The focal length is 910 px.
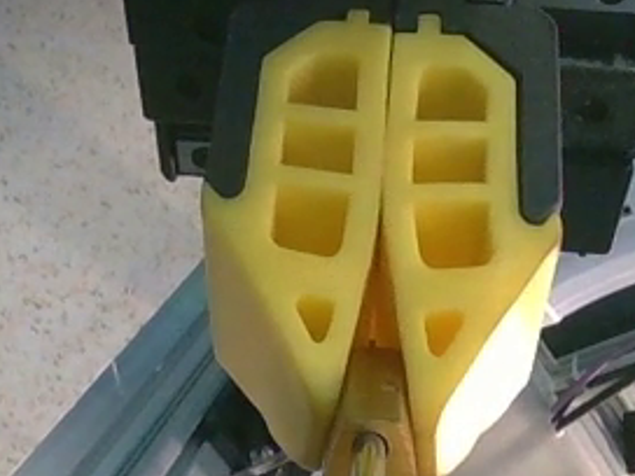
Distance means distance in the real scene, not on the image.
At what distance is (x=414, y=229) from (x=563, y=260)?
31.8 centimetres

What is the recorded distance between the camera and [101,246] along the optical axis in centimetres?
46.2

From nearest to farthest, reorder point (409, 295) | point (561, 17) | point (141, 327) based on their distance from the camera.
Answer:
point (409, 295), point (561, 17), point (141, 327)

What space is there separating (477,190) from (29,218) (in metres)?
0.340

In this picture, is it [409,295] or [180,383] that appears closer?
[409,295]

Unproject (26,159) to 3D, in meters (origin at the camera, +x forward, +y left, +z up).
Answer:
(0.446, 0.141, 0.038)

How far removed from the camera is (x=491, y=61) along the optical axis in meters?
0.139

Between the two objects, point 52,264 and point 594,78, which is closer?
point 594,78

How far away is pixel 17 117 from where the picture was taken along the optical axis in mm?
452

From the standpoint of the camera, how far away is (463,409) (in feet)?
0.397

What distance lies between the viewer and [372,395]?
11.5cm

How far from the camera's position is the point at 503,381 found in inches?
5.06

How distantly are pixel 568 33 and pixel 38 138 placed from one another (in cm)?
34.0

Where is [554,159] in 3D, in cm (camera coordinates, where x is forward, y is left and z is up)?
(13.1, -3.4, 1.1)

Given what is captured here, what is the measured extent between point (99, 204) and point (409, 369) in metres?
0.378

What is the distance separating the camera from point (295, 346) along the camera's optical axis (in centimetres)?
11.9

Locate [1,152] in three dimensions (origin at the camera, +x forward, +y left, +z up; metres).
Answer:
(0.434, 0.149, 0.040)

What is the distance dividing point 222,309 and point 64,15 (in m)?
0.420

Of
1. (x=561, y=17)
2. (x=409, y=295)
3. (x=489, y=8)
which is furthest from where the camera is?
(x=561, y=17)

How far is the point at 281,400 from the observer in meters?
0.127

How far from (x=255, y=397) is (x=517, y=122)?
0.184 ft

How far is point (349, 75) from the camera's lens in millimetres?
141

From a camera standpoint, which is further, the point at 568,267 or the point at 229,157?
the point at 568,267
